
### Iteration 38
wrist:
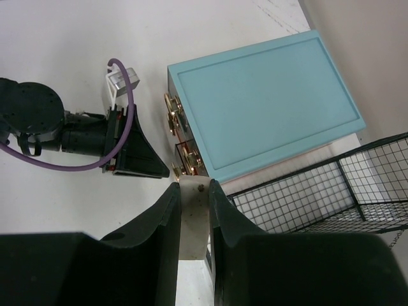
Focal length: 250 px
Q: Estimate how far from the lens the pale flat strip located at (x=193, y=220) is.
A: 0.145 meters.
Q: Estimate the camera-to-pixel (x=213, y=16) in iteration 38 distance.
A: 0.525 meters.

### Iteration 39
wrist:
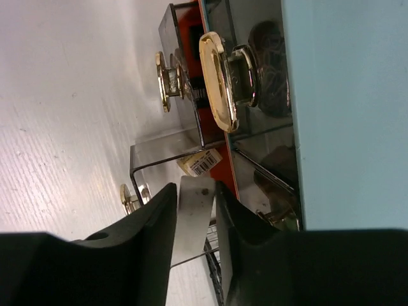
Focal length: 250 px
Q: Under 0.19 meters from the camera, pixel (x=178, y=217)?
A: Yep.
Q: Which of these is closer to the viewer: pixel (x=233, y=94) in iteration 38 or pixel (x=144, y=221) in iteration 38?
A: Pixel (x=144, y=221) in iteration 38.
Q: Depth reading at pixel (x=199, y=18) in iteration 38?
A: 0.519 meters.
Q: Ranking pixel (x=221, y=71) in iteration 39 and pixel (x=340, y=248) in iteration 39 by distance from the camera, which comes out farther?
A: Pixel (x=221, y=71) in iteration 39.
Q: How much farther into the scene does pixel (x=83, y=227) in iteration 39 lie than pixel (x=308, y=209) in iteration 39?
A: 0.129 meters.
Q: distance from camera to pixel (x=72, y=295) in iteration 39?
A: 0.039 meters.
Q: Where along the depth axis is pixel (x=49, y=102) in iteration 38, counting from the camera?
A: 0.275 meters.
